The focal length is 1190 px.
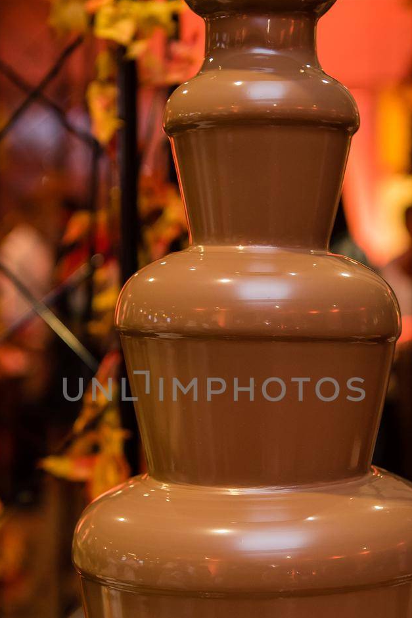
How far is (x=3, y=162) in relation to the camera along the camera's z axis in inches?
98.7

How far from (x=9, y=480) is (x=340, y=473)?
3.88m

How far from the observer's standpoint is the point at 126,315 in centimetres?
90

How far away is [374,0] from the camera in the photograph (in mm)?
7179

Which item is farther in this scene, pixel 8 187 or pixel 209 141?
pixel 8 187

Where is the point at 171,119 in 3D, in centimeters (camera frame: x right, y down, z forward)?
(-3, -14, 92)

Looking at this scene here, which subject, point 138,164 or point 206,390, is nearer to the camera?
point 206,390

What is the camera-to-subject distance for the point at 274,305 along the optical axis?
2.76 feet

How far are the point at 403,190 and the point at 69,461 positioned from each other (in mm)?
6040

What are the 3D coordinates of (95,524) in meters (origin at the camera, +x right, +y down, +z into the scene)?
(-0.08, 0.16, 0.88)

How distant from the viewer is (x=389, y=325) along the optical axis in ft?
2.92

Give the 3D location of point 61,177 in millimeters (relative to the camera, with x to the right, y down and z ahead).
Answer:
(-539, -487, 4473)

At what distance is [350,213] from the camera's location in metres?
7.13

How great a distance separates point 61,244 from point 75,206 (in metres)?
1.98

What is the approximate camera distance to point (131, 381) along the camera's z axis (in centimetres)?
93

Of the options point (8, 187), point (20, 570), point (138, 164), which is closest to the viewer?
point (138, 164)

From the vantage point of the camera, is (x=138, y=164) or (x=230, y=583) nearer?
(x=230, y=583)

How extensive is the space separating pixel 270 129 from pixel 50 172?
12.0ft

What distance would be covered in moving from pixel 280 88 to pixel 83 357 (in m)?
0.71

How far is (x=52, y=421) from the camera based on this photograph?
5166 millimetres

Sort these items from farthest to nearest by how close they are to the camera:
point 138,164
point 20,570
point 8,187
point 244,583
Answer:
point 8,187, point 20,570, point 138,164, point 244,583

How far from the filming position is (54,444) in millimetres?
1692

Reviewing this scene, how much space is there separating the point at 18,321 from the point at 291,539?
0.85 meters
